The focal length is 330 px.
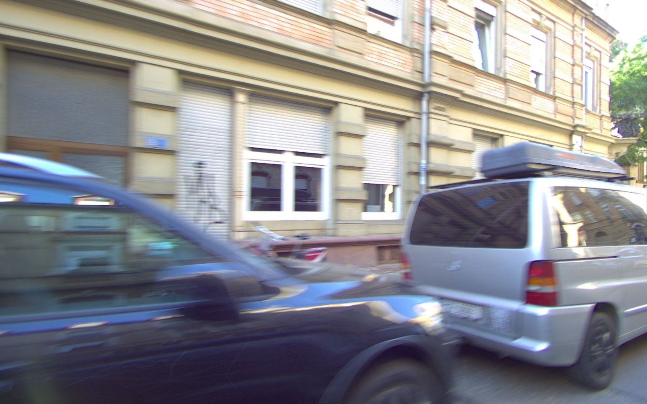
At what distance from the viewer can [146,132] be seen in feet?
16.6

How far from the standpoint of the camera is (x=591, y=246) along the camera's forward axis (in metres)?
2.97

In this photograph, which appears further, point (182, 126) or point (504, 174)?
point (182, 126)

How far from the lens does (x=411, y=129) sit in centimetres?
803

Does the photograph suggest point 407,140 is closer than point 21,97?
No

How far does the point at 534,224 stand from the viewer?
2775 mm

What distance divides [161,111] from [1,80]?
196 centimetres

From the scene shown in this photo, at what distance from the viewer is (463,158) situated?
28.9 ft

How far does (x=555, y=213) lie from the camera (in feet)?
9.28

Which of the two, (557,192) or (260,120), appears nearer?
(557,192)

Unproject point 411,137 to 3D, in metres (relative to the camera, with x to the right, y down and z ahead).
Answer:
(2.04, -1.53, 7.88)

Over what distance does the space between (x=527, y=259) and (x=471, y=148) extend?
678 cm

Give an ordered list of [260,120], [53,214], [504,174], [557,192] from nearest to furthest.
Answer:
[53,214], [557,192], [504,174], [260,120]

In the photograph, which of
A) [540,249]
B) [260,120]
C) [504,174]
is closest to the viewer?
[540,249]

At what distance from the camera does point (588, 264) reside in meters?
2.92

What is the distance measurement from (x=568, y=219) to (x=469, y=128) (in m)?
6.45

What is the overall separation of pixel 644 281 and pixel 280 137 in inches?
221

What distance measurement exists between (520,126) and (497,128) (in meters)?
1.33

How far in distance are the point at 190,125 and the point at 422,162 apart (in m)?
5.15

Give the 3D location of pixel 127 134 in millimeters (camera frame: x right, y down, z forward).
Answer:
(-3090, -1054, 5174)

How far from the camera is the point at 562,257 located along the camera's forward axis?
2.83 metres

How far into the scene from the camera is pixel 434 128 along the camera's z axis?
8.09 metres

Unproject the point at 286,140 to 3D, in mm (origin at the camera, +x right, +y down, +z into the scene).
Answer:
(-773, -1217, 6585)
